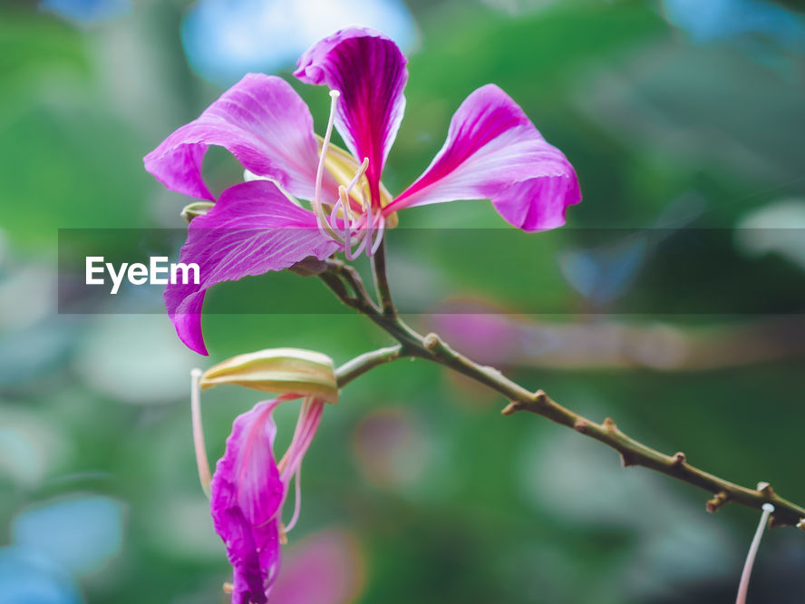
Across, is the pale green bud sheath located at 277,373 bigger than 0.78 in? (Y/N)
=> N
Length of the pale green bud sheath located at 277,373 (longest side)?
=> Best guess, 1.1 in.
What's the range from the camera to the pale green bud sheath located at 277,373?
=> That's 11.2 in.
